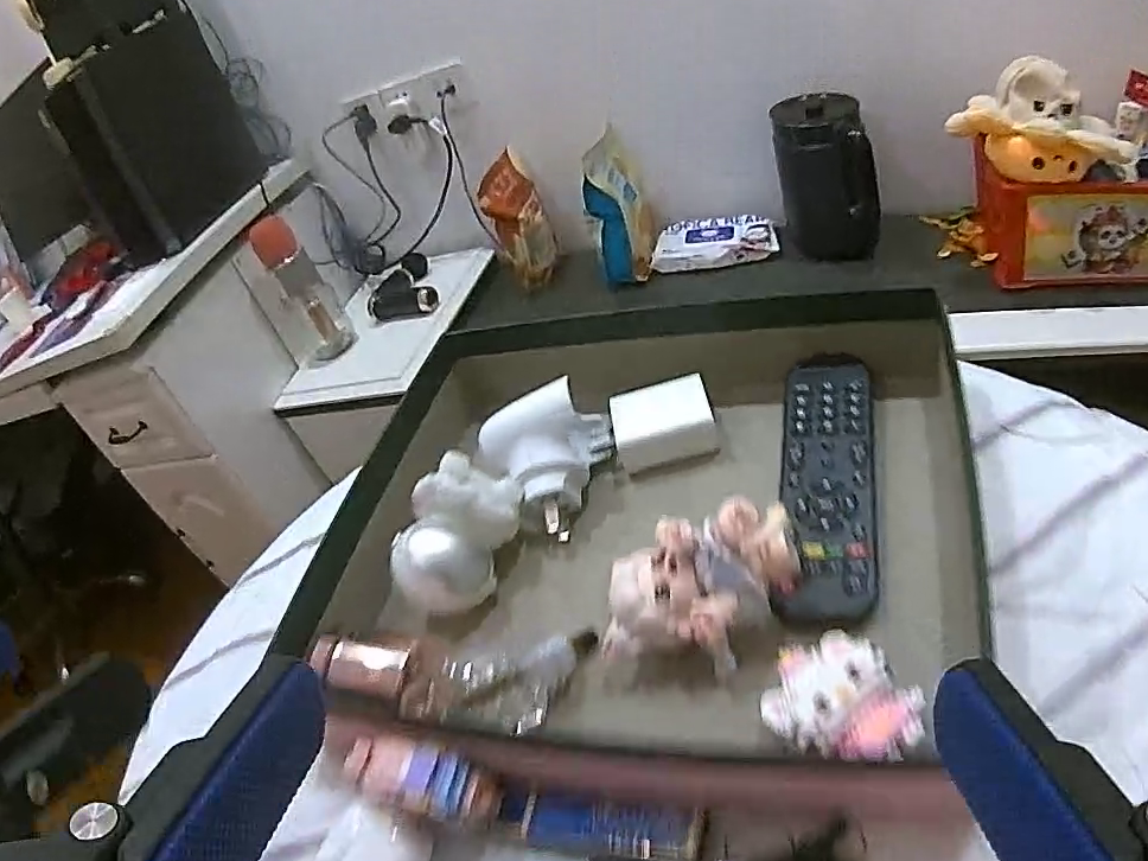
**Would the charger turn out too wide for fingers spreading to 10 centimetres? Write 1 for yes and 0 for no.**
0

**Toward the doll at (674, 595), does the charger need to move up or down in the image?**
down

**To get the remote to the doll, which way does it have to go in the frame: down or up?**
down

